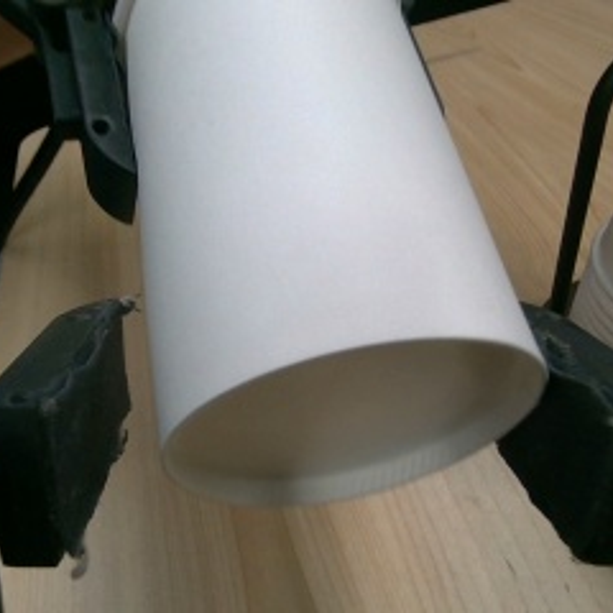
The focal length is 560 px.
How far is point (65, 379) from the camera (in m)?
0.073
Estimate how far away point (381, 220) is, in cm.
6.9
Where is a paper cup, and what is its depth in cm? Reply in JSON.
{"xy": [346, 284], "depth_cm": 6.5}
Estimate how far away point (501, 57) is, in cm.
44.4
